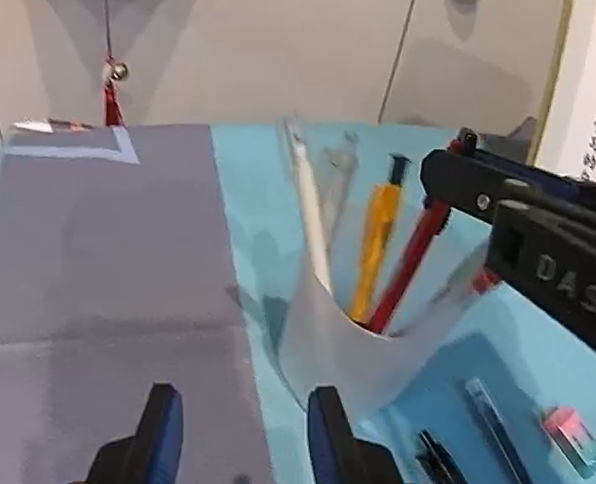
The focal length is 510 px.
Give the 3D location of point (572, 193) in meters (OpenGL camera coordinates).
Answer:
(0.096, 0.018, -0.160)

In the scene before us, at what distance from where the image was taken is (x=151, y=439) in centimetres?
9.4

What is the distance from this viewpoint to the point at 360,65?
617 millimetres

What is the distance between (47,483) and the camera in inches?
8.04

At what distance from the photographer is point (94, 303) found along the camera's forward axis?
277 mm

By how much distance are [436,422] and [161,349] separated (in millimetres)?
158

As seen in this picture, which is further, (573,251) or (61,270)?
(61,270)

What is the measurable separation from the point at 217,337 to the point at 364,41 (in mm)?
452

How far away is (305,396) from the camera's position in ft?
0.82

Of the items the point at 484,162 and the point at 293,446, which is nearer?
the point at 484,162

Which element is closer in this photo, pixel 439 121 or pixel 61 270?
pixel 61 270

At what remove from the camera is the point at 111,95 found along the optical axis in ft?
1.54

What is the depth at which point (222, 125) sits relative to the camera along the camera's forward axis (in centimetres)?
40.6

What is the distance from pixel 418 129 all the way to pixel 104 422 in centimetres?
36.1

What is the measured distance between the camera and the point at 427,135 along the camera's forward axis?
0.45 m

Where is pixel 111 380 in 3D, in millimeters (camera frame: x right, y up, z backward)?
(-97, -72, -248)

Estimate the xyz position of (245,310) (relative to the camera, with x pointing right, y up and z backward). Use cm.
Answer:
(-3.0, -4.0, -29.3)

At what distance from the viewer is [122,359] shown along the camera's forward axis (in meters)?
0.26

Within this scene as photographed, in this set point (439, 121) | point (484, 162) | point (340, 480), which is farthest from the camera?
point (439, 121)

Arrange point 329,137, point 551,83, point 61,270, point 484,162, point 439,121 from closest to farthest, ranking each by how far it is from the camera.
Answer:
point 484,162, point 61,270, point 551,83, point 329,137, point 439,121

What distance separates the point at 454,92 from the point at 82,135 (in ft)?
1.64

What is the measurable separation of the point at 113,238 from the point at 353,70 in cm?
42.2

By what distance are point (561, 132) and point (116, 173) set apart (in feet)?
1.06
